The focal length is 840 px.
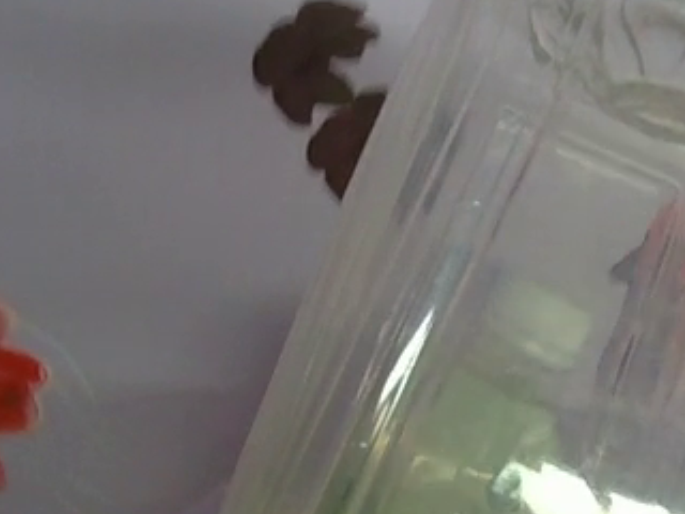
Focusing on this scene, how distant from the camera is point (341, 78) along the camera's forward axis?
263mm

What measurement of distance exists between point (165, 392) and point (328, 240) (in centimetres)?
9.7

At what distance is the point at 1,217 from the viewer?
0.30m

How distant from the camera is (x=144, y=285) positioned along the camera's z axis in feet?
1.01

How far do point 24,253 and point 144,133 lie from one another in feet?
0.22

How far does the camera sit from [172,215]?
0.958ft

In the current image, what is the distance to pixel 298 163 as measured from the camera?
0.918ft

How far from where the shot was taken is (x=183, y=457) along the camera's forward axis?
0.35 meters

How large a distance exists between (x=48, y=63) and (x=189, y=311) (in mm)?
97

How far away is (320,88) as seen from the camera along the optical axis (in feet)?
0.87

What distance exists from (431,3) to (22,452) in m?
0.25

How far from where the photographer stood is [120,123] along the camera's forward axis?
27.6 cm

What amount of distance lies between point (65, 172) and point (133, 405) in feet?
0.34

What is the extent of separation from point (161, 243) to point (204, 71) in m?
0.07

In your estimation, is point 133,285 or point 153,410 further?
point 153,410

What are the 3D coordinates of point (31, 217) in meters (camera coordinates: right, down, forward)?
(-0.104, -0.013, 0.296)

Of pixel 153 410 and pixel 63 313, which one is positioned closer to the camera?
pixel 63 313

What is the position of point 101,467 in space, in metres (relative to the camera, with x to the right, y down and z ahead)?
(-0.101, 0.089, 0.360)

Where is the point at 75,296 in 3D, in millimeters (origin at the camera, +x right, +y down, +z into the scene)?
(-95, 15, 312)

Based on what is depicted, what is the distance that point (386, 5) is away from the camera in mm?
251
